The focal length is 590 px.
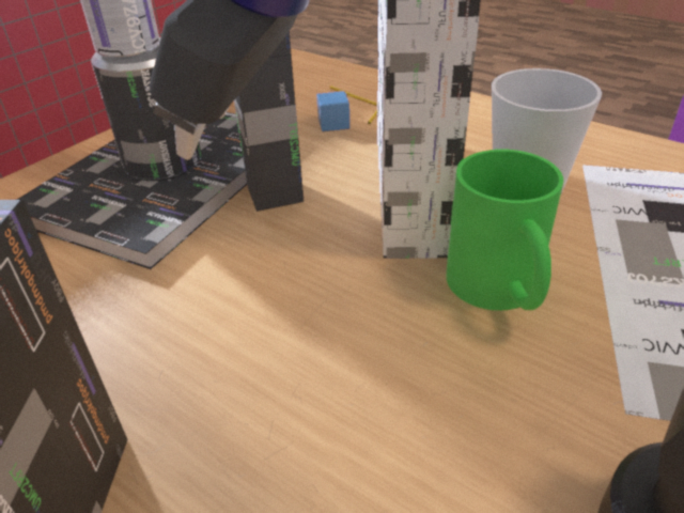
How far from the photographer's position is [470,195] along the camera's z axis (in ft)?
1.250

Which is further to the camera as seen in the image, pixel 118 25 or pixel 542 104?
pixel 542 104

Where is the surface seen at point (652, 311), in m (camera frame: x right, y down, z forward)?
(0.219, 0.039, 0.418)

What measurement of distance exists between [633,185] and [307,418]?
15.02 inches

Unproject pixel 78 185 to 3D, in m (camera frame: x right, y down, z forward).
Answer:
(-0.243, -0.065, 0.547)

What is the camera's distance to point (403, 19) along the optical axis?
1.175 feet

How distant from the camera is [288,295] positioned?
444 mm

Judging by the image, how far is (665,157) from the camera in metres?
0.584

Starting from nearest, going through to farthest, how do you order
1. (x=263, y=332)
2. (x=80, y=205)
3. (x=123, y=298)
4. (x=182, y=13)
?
(x=182, y=13) → (x=263, y=332) → (x=123, y=298) → (x=80, y=205)

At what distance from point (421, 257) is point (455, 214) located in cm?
7.3

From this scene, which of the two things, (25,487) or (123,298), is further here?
(123,298)

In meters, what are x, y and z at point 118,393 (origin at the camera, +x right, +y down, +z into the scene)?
(-0.142, 0.087, 0.377)

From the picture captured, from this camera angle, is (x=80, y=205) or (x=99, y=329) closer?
(x=99, y=329)

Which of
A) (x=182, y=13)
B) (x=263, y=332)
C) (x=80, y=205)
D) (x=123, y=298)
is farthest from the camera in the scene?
(x=80, y=205)

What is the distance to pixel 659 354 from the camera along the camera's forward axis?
0.388 m

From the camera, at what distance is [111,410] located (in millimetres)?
327

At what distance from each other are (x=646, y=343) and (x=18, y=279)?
371mm

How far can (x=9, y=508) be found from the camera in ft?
0.768

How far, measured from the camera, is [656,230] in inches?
19.37

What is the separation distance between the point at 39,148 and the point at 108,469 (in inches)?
20.46

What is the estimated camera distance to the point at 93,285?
0.461 meters

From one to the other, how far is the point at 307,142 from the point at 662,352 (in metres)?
0.393

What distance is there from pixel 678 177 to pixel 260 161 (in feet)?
1.267
